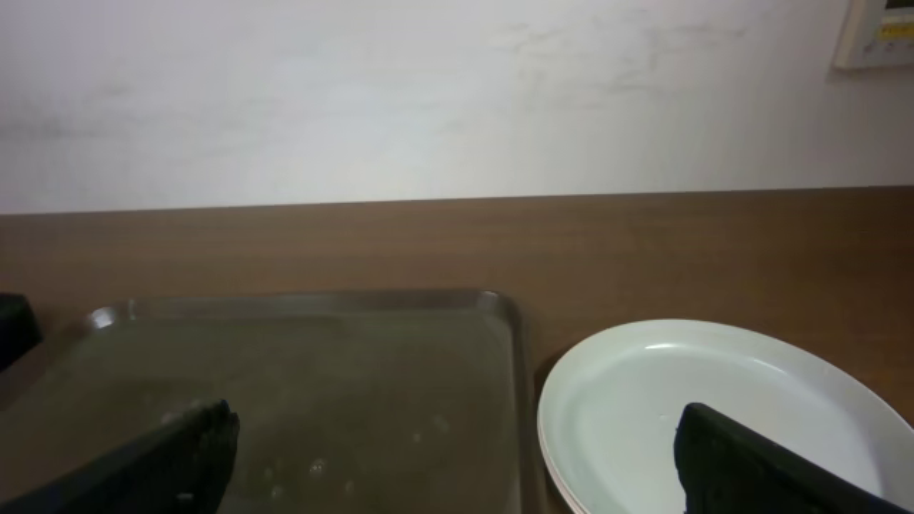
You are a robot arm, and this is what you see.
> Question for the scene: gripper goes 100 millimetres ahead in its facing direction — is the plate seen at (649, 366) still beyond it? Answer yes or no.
yes
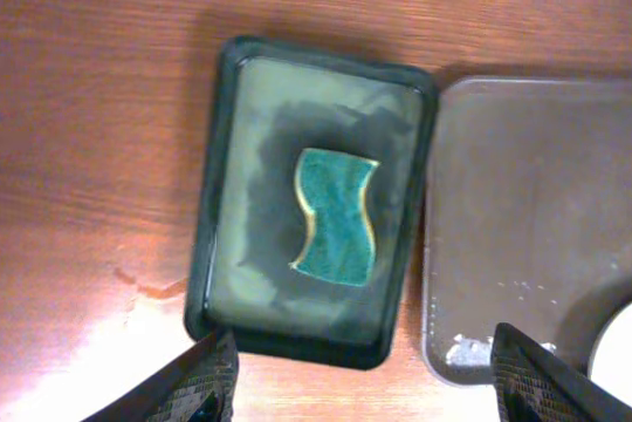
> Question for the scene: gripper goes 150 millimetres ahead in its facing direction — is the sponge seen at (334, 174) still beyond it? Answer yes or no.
yes
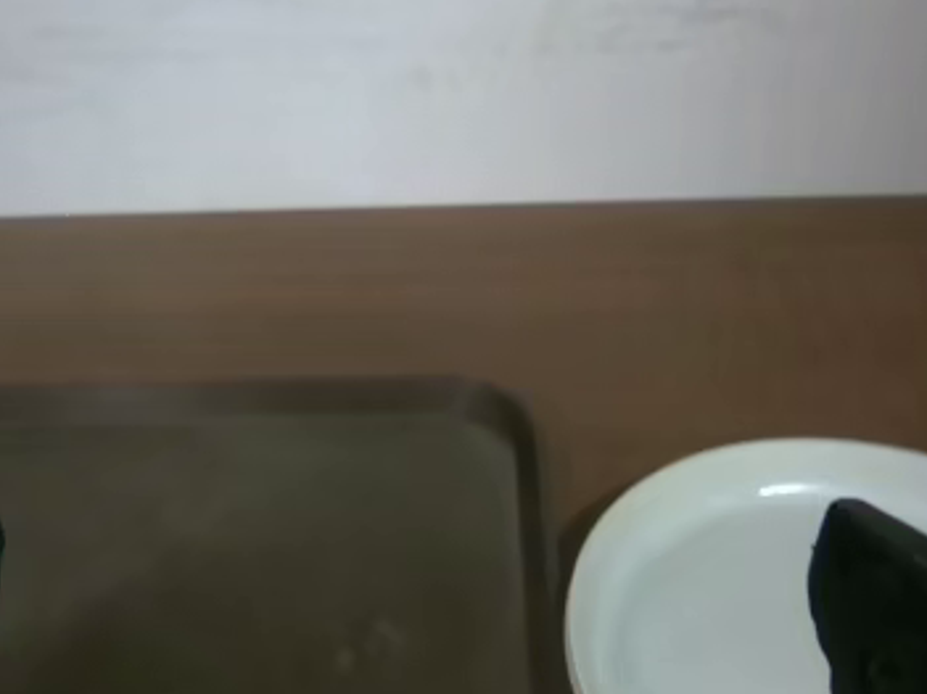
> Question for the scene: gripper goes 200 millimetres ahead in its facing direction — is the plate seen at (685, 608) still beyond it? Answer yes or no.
no
